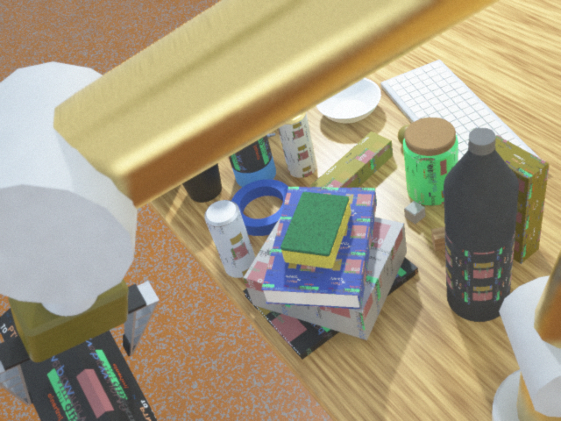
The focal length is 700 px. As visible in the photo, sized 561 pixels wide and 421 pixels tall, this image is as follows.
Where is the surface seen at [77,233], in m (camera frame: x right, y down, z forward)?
(-0.113, 0.013, 0.390)

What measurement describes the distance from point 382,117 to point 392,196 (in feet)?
0.673

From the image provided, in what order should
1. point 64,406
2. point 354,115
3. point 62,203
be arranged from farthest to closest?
point 354,115 > point 64,406 > point 62,203

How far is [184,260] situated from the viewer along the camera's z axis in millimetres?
2407

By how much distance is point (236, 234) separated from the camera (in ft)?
3.450

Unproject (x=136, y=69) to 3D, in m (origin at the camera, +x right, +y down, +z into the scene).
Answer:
(-0.080, -0.078, 0.387)

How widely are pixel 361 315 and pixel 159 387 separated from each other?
129.3 centimetres

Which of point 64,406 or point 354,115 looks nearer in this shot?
point 64,406

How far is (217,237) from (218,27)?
696mm

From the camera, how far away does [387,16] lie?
1.173 ft

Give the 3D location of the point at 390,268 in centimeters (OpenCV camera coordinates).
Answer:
(16.0, 8.5, 101.7)

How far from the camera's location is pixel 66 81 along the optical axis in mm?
427

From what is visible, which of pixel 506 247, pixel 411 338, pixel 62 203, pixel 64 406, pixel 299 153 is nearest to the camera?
pixel 62 203

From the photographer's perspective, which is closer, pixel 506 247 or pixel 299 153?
pixel 506 247

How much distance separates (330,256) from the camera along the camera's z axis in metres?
0.942

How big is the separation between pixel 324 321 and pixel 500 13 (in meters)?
0.846

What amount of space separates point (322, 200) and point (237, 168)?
272 mm

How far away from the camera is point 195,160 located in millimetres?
399

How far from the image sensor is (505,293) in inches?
37.76

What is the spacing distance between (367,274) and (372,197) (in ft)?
0.400

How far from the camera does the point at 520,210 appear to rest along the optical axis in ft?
3.173

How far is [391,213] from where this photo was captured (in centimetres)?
115.7
